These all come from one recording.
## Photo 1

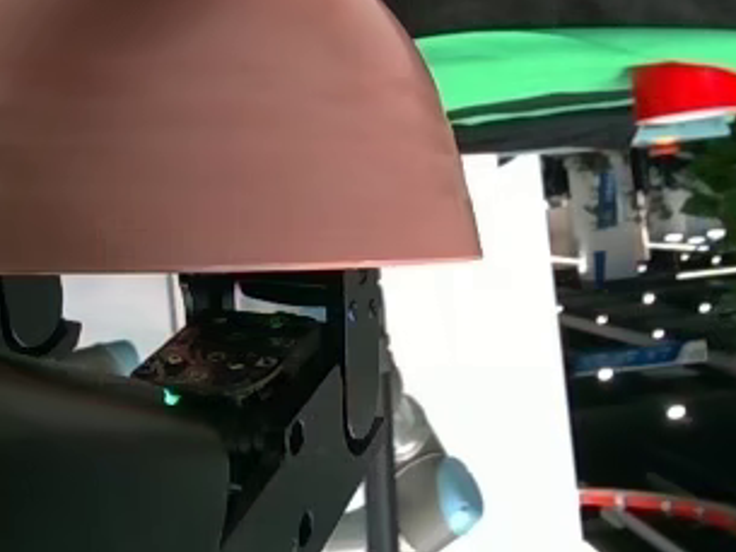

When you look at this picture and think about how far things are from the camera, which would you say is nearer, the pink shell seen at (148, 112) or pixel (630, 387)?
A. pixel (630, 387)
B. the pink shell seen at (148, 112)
B. the pink shell seen at (148, 112)
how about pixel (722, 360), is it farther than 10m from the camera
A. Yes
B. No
B. No
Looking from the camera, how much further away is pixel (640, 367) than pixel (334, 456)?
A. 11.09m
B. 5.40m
B. 5.40m
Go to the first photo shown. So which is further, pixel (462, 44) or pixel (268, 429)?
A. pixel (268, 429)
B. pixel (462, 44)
B. pixel (462, 44)
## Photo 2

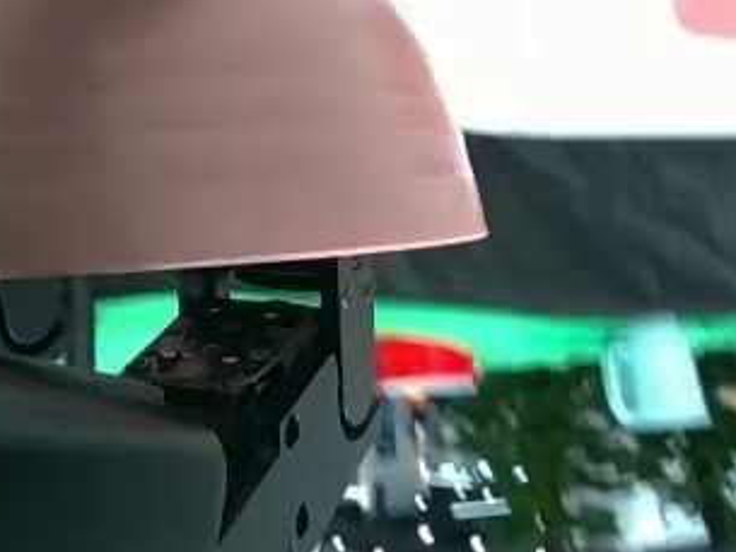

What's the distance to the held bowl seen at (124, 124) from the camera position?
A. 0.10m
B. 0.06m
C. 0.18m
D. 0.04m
A. 0.10m
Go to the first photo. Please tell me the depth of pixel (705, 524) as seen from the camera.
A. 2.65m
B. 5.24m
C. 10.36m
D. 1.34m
B. 5.24m
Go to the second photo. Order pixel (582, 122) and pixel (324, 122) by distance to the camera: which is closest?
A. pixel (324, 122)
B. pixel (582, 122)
A. pixel (324, 122)
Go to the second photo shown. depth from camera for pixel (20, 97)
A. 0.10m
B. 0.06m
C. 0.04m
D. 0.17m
A. 0.10m
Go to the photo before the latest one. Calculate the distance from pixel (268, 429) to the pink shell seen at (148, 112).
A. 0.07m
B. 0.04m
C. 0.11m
B. 0.04m
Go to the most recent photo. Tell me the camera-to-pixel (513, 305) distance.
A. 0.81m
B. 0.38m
A. 0.81m
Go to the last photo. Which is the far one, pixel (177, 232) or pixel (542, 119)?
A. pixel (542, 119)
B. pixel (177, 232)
A. pixel (542, 119)
